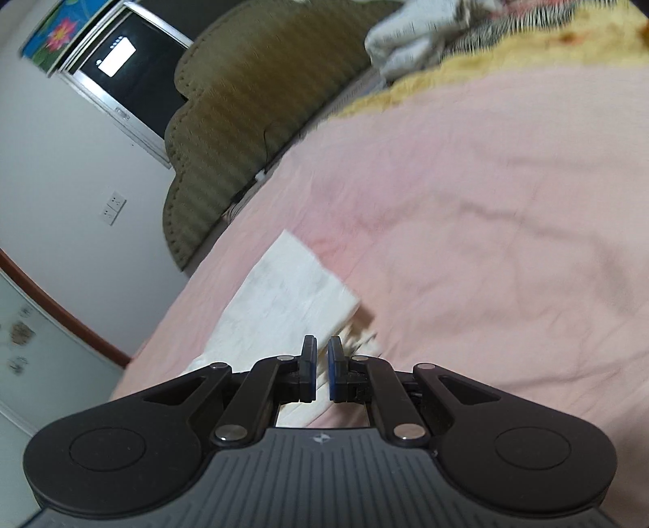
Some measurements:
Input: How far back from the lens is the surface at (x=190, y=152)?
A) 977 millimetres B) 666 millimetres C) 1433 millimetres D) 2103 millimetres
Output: C)
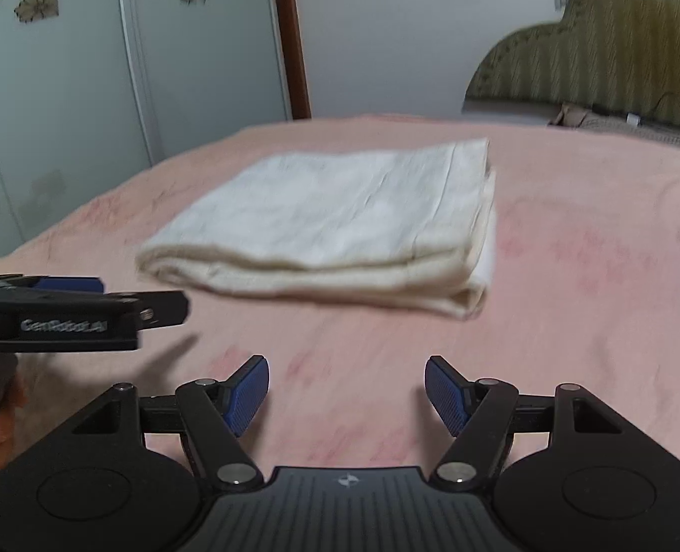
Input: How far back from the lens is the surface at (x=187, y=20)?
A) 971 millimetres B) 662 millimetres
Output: A)
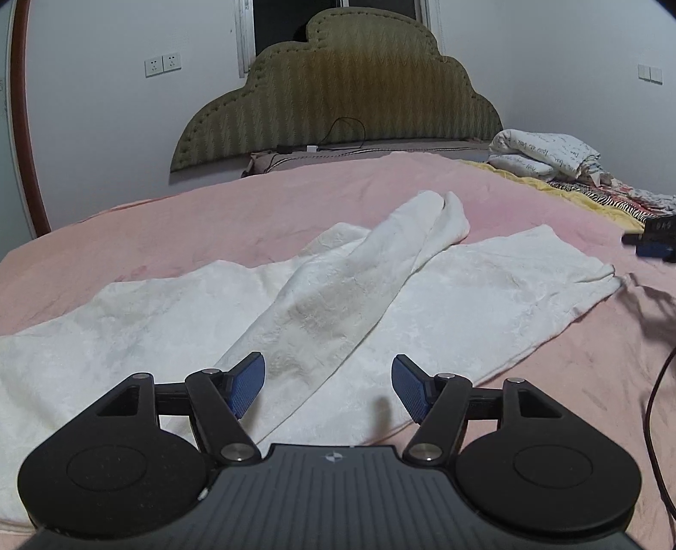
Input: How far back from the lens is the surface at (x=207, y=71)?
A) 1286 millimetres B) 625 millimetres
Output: A)
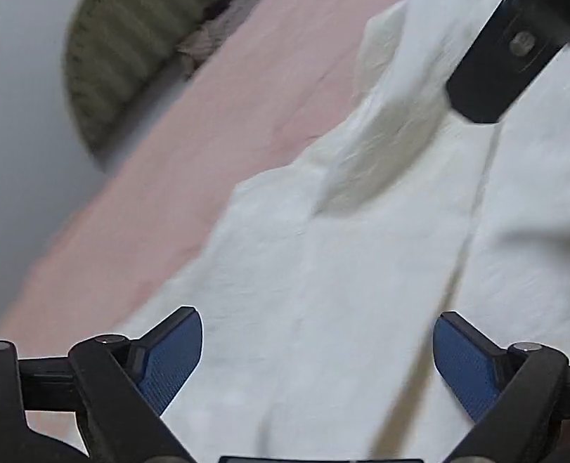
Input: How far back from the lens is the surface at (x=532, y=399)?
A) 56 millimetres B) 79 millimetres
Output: B)
